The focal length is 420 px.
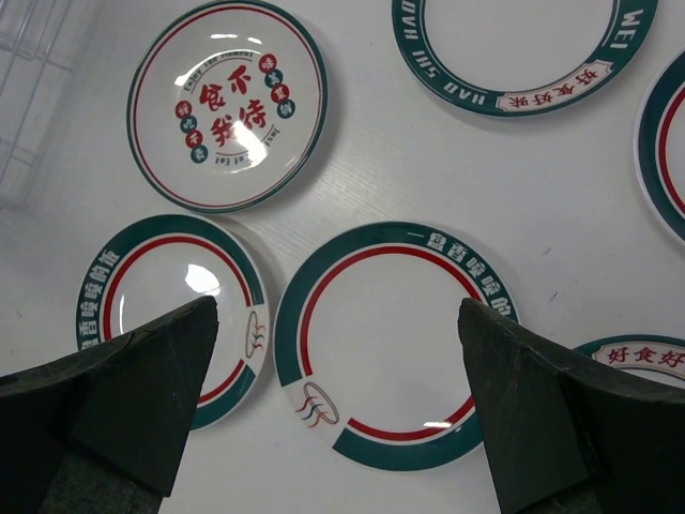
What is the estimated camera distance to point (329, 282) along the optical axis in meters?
0.359

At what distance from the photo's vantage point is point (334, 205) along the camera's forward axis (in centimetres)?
37.0

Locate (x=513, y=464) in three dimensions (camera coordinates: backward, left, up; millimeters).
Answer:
(-98, -38, -49)

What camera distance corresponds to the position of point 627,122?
0.323m

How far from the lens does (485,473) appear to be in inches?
12.98

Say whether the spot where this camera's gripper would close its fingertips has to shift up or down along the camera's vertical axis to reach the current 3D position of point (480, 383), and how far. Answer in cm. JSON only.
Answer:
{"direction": "down", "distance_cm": 1.9}

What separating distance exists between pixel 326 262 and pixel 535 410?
27.6 centimetres

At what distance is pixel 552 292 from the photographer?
12.90 inches

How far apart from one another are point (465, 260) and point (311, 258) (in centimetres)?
12.4

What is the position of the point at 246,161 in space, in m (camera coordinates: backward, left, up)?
(-0.391, 0.097, 0.087)

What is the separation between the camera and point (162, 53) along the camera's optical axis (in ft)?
1.309

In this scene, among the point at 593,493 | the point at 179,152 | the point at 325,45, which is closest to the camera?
the point at 593,493

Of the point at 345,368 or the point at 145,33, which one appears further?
the point at 145,33

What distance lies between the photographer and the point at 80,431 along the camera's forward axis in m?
0.076

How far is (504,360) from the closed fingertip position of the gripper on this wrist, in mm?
63

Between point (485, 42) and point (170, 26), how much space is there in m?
0.288

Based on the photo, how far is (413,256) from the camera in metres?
0.345

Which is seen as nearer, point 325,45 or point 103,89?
point 325,45

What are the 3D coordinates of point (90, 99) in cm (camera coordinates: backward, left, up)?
(-43.5, 27.2, 16.3)

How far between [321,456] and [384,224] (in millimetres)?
205

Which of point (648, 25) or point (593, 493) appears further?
point (648, 25)

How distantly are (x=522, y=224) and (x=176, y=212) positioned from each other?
0.314m

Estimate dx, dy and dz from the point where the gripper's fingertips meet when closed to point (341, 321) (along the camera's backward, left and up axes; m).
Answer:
(-0.209, 0.002, -0.038)

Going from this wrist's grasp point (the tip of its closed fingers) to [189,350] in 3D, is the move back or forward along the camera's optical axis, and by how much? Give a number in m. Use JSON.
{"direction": "back", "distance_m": 0.024}

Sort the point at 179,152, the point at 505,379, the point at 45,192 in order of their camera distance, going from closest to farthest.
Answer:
the point at 505,379 < the point at 179,152 < the point at 45,192

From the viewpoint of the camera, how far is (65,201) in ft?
1.421

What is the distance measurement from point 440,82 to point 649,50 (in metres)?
0.161
